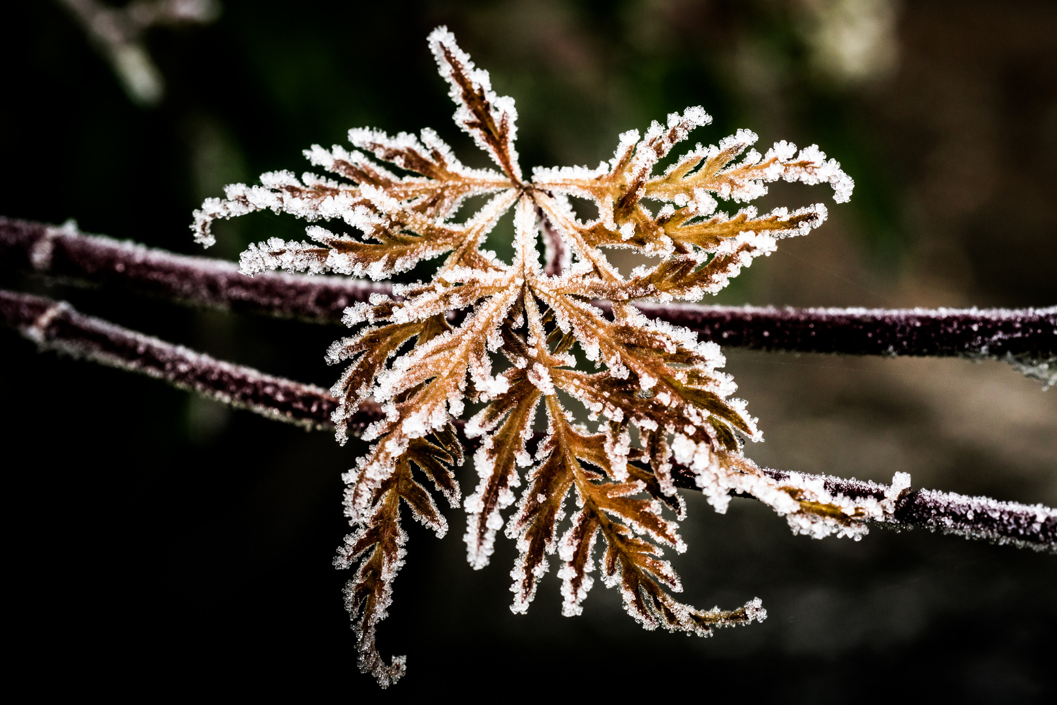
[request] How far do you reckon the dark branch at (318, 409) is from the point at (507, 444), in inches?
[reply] 0.9in
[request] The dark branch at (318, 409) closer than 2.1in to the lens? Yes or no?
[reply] no
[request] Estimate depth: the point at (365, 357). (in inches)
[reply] 3.0in
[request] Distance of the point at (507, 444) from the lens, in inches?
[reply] 3.0in
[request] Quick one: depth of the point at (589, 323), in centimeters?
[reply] 7.6cm
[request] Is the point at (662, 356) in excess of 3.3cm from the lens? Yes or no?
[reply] yes
